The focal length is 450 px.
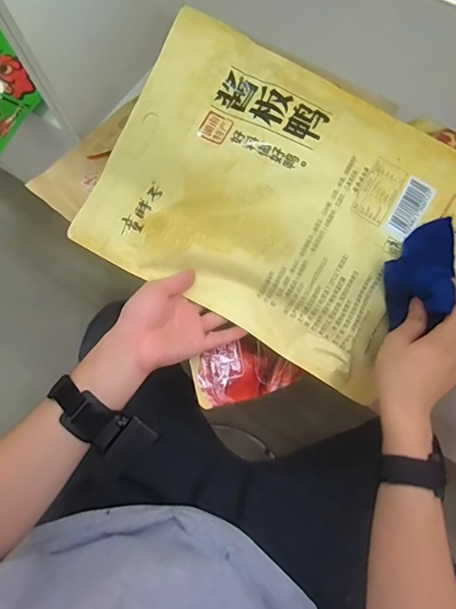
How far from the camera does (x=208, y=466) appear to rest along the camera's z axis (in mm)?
578

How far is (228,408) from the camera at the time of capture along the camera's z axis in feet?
4.120

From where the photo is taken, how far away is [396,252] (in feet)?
1.626

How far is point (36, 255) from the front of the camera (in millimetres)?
1319

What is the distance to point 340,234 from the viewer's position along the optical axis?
0.491 metres

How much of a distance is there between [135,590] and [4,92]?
662 millimetres

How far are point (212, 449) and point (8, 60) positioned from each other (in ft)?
2.082

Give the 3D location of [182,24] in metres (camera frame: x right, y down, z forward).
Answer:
(-0.055, -0.341, 0.517)

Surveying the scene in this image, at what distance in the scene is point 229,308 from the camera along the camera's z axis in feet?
1.672

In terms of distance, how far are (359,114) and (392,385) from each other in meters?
0.304

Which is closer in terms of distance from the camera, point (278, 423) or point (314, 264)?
point (314, 264)

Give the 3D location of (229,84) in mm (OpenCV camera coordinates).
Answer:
(2, -266, 522)

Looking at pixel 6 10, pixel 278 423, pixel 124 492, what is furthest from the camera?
pixel 278 423

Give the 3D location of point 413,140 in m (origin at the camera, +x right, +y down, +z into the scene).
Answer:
(0.215, -0.190, 0.503)

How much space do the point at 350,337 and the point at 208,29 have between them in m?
0.401

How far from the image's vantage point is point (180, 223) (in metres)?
0.516

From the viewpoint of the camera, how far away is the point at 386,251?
1.625 ft

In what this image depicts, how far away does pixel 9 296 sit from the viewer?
1.299 metres

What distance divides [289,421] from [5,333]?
0.811m

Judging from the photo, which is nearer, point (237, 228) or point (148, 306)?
point (148, 306)

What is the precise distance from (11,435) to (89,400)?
0.076 metres

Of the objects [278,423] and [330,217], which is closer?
[330,217]

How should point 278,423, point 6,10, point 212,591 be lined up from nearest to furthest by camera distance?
point 212,591 < point 6,10 < point 278,423
